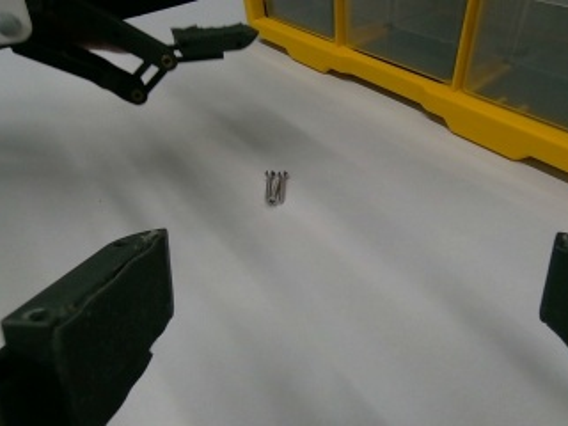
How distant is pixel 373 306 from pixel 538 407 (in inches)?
2.90

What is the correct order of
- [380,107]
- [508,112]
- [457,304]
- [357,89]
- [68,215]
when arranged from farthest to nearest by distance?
[357,89] > [380,107] > [68,215] > [508,112] > [457,304]

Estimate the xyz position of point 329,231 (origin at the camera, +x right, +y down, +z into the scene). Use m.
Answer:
(0.026, 0.010, 0.216)

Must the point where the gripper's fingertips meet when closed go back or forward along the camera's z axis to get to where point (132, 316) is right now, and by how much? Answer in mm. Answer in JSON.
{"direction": "back", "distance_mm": 39}

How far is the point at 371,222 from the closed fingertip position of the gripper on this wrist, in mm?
108

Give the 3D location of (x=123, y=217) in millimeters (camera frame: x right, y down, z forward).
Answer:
(-99, 3, 249)

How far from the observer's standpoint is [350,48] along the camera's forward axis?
32.9cm

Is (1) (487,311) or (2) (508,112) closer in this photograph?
(1) (487,311)

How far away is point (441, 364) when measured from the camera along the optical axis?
154 mm

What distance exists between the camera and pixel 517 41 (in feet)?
0.692

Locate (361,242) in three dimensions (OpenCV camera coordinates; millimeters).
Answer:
(42, 16, 206)

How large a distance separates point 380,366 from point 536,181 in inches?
5.96

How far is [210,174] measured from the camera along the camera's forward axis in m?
0.269

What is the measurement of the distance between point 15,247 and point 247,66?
0.830 feet

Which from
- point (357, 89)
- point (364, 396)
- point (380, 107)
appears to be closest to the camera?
point (364, 396)

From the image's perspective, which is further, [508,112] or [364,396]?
[508,112]

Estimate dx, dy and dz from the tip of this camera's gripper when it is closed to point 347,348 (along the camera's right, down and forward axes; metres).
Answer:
(0.009, 0.052, 0.054)

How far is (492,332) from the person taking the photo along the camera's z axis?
6.25 inches

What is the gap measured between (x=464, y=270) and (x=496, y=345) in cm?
4.0

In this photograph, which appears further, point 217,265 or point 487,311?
point 217,265

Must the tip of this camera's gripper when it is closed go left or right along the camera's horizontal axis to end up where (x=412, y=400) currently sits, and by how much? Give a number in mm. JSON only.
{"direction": "right", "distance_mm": 31}

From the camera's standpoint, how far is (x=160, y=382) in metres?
0.169

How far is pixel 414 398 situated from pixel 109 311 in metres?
0.126

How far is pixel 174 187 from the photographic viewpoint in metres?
0.263

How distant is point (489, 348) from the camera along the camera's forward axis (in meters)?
0.154

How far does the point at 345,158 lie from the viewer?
26.0 centimetres

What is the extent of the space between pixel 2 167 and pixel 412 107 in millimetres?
317
